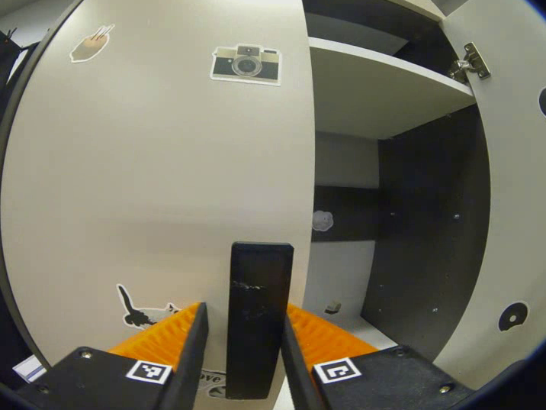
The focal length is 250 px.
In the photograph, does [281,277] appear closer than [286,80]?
Yes

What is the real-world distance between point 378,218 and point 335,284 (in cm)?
18.9

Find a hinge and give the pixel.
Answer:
[470,62]

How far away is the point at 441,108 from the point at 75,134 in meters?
0.425

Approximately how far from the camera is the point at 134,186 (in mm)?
138

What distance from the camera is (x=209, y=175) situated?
146 mm

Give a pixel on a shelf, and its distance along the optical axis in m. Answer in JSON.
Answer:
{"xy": [381, 89], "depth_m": 0.248}

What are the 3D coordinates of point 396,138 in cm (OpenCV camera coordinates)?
(25.4, -14.3, 43.2)

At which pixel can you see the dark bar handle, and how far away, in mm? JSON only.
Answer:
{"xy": [258, 318], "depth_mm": 126}

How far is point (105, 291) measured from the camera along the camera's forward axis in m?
0.136

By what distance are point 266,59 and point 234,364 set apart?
0.788 ft

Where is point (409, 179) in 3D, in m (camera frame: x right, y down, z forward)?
(0.256, -0.048, 0.404)

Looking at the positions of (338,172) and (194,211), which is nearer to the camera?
(194,211)

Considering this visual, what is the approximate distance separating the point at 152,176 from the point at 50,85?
0.478 feet

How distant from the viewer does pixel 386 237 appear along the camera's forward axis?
1.558 ft

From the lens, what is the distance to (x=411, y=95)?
0.250 meters

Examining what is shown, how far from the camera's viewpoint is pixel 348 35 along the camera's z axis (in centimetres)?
31.5

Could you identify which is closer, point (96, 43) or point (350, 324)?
point (96, 43)

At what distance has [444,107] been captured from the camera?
260 mm

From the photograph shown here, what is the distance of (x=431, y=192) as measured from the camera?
339 mm
